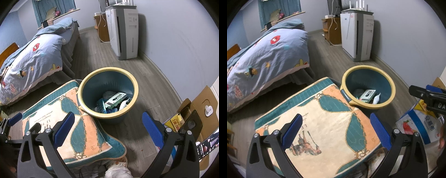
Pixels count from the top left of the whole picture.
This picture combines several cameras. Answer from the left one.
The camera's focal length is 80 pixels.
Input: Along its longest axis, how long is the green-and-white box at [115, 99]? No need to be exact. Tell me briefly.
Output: Best guess, 0.14 m.
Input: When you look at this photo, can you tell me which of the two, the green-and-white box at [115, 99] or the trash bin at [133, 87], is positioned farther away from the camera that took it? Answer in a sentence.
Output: That would be the green-and-white box.
